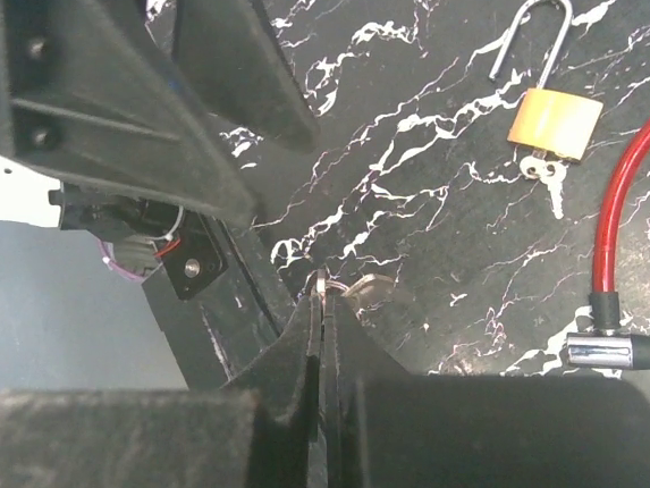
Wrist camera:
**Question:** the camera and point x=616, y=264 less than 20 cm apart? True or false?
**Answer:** False

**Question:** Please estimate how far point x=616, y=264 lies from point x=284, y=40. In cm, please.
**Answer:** 38.2

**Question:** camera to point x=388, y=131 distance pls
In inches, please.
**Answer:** 17.6

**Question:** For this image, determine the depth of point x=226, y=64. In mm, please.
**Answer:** 213

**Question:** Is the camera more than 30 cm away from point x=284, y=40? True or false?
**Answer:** True

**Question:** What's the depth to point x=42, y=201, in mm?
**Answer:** 413

